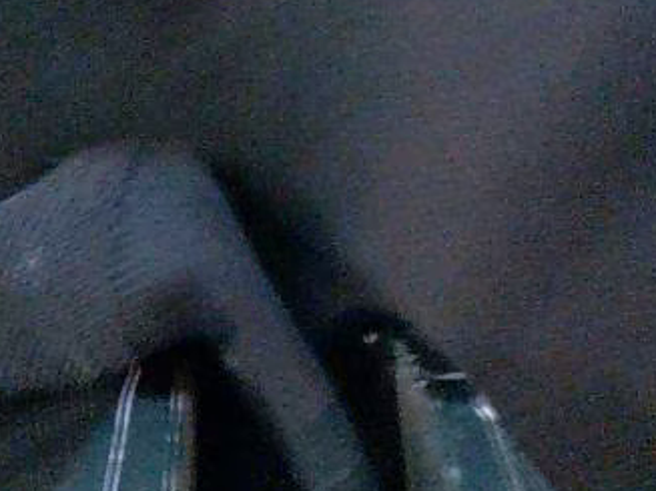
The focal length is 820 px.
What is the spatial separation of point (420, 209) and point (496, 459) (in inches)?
1.08

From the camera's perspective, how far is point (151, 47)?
9.3 centimetres

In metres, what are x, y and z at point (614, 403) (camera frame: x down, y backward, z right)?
(0.017, -0.092, 0.030)

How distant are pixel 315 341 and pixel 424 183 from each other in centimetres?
2.1

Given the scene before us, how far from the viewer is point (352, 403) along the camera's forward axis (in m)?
0.09

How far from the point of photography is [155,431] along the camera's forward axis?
7.5 cm

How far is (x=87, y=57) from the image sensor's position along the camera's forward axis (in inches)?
3.65

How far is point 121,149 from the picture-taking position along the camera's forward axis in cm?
9.1

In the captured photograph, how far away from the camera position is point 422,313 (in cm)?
9.1

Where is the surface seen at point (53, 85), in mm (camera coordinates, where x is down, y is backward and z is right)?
(-19, -93, -32)

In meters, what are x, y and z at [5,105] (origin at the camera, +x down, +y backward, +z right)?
(-0.016, -0.092, -0.038)

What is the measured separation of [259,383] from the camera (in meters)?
0.08

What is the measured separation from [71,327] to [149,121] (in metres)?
0.03

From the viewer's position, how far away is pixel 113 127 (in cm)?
9.4

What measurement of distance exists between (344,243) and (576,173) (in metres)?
0.03

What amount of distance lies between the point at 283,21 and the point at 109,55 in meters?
0.02

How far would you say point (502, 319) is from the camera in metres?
0.09
